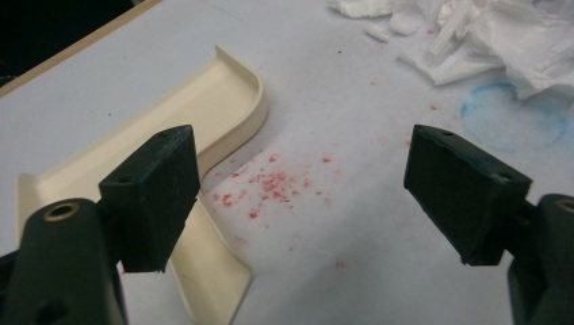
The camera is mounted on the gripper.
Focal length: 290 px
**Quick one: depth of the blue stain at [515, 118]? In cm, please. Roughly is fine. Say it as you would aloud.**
Fifteen centimetres

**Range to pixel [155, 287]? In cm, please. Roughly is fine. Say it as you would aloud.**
Fifteen centimetres

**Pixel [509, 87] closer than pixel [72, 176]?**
Yes

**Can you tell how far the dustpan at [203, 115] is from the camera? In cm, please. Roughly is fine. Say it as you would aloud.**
Twenty-two centimetres

